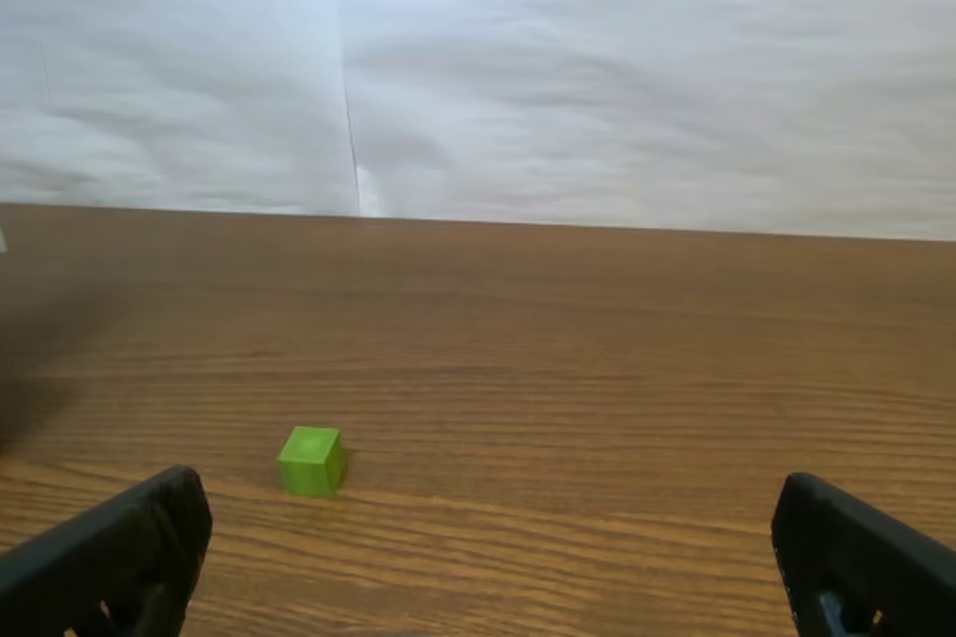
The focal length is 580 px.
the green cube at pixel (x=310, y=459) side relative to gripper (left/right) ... Left
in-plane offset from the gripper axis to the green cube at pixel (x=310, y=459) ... Left 9.6 cm, down 13.3 cm
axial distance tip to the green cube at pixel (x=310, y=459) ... 15.9 cm
